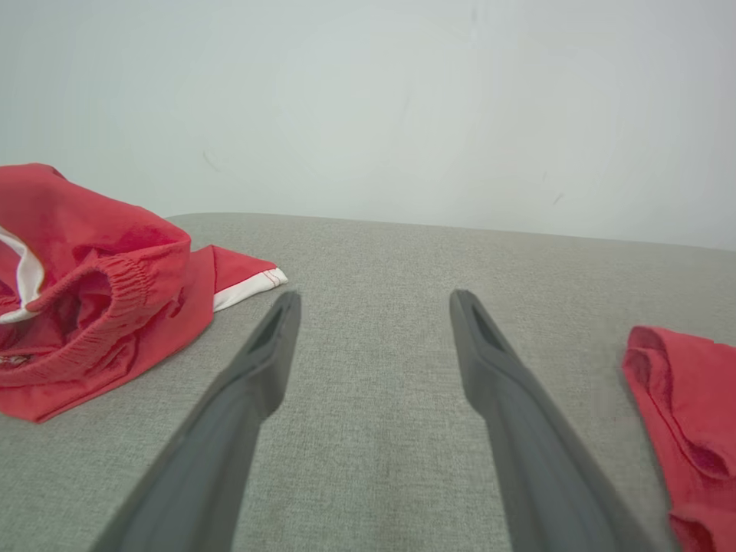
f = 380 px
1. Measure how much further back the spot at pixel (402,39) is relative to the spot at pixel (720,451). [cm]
32.7
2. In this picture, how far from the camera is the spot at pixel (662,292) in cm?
32.6
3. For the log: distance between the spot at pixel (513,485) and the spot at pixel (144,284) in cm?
20.1
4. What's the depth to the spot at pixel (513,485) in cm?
6.4
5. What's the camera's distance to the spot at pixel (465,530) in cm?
16.3
